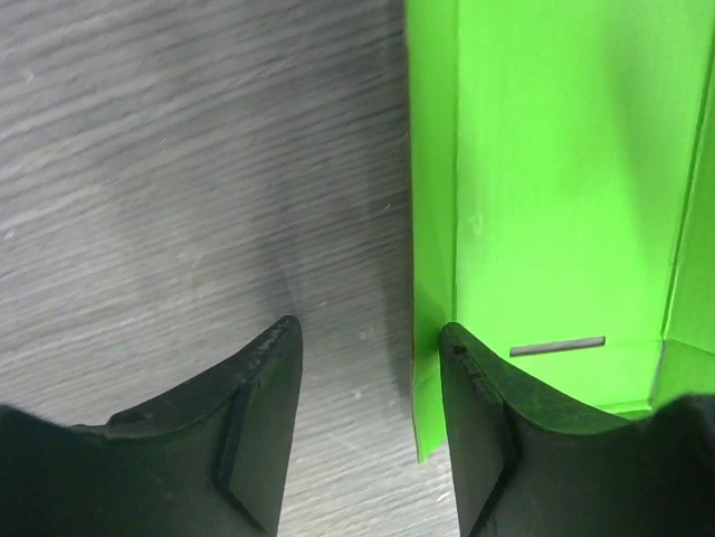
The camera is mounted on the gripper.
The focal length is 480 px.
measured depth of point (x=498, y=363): 10 centimeters
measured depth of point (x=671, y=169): 14 centimeters
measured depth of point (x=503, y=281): 15 centimeters
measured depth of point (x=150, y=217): 14 centimeters
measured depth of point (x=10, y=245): 14 centimeters
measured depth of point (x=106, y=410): 16 centimeters
